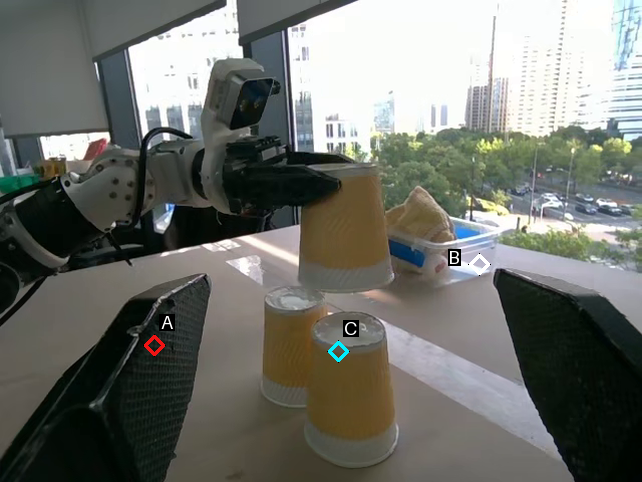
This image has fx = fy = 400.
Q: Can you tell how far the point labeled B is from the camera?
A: 22.7 inches.
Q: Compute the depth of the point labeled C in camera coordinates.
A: Somewhere near 10.5 inches.
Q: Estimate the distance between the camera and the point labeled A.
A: I'd say 2.8 inches.
